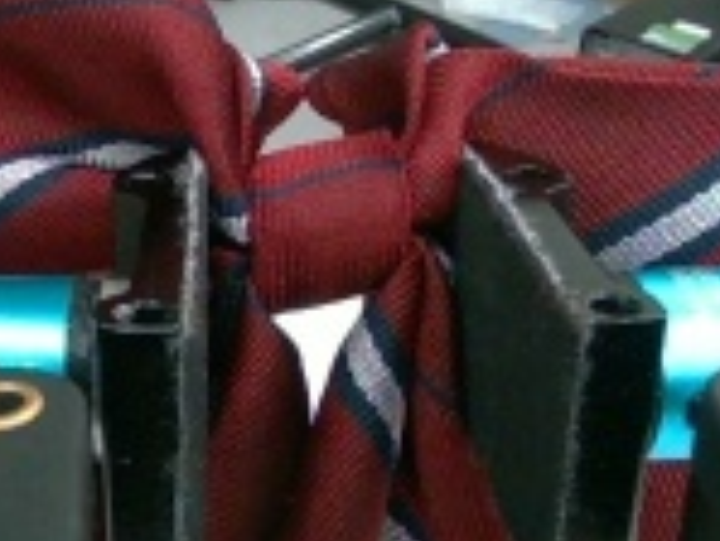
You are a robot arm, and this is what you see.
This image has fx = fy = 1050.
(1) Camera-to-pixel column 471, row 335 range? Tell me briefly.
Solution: The camera is 9.1 centimeters from pixel column 471, row 335.
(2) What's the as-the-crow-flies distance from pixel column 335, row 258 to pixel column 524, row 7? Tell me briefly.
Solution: About 258.0 centimeters apart.
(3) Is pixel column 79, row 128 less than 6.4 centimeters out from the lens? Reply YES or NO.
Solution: NO
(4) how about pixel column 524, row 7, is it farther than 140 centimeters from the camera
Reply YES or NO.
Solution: YES
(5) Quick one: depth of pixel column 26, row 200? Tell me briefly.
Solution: Roughly 9.2 centimeters from the viewpoint.
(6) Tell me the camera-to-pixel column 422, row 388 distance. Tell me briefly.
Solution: Roughly 9.3 centimeters from the viewpoint.
